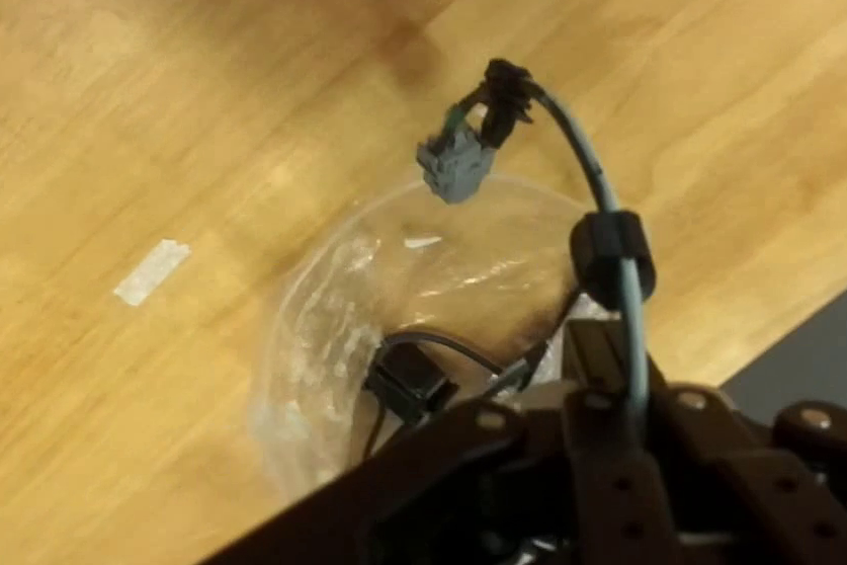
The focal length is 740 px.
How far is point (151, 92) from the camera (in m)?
0.317
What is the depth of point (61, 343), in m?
0.364
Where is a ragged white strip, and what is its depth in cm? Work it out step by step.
Pixel: (165, 256)
Edge pixels: (122, 300), (179, 243)
Apparent size = √((179 − 122)² + (300 − 243)²) = 81 px
True size ≈ 4.1 cm
Depth = focal length × true size / apparent size = 740 × 4.1 / 81 = 37.5 cm
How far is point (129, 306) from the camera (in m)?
0.363
